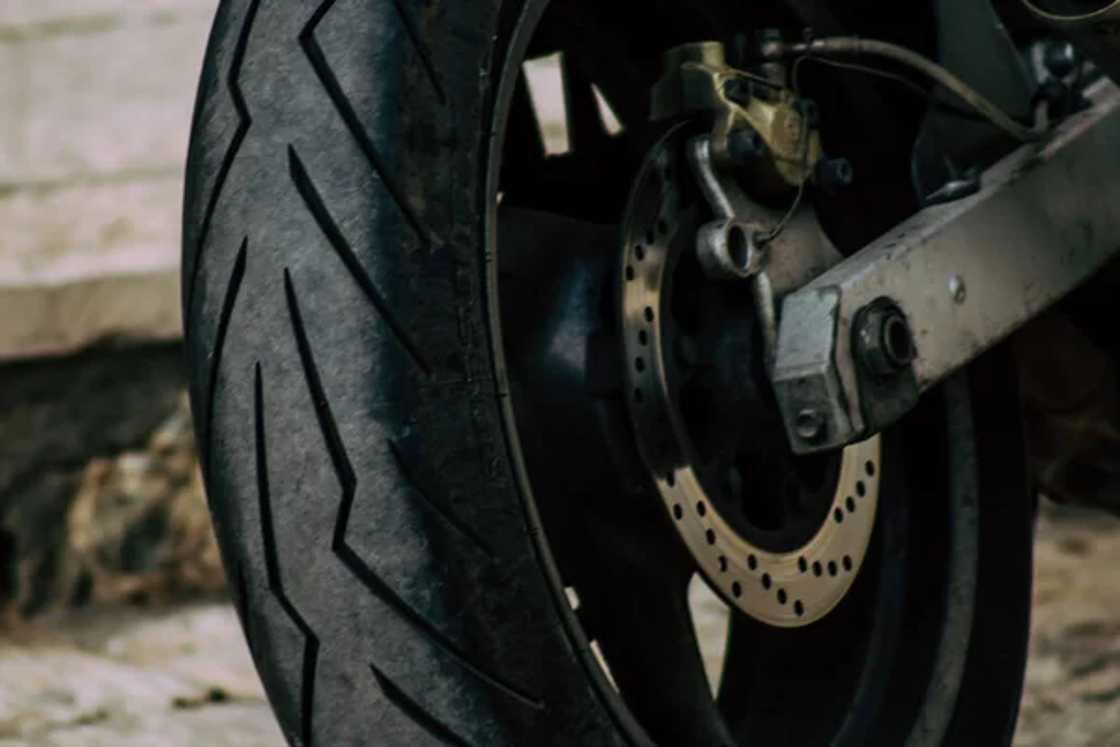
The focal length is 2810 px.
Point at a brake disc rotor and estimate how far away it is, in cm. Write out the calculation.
Location: (676, 452)
Endpoints: (631, 191), (807, 620)
Span in the image = sqrt((807 - 631)^2 + (620 - 191)^2) = 464 px
Physical span ≈ 21.5 cm
Depth = focal length * physical span / span in the image = 2810 * 21.5 / 464 = 130.2 cm
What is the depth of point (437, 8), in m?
1.19
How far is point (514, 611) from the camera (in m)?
1.17
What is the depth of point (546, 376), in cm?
129.9
